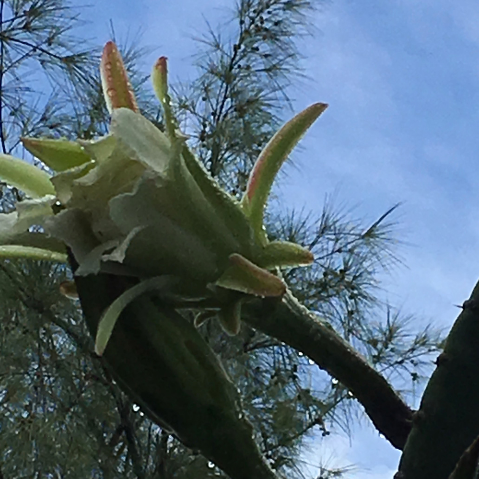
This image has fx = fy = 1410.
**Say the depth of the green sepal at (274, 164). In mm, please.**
About 570 millimetres.

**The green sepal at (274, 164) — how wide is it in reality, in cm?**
About 1.0 centimetres.

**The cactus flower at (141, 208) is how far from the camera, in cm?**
Estimated at 52.4 centimetres.

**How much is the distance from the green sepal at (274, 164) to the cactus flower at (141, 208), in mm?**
It comes to 73 millimetres.

